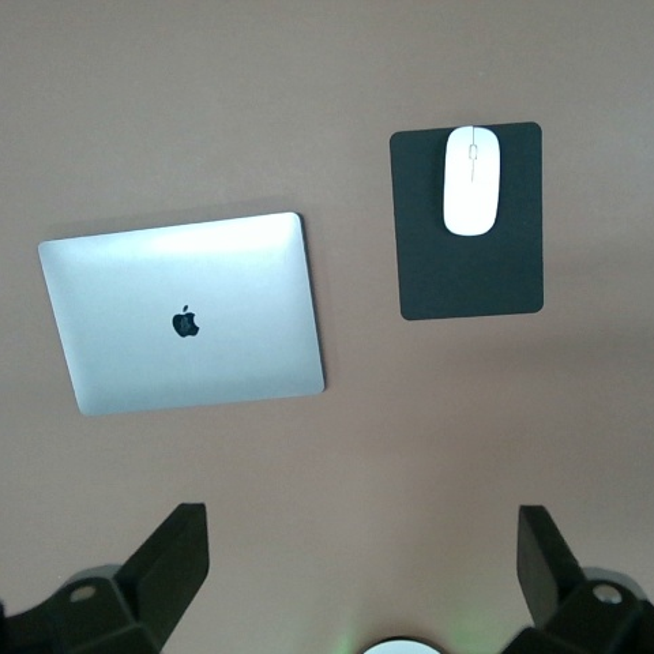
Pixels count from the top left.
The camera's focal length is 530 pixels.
Operator: Real-world size check: the mouse or the silver laptop, which is smaller?
Robot: the mouse
Operator: left or right: which way does the mouse go to reach the silver laptop?
Robot: left
Operator: is the mouse down or up from the silver laptop in the frame
Robot: up
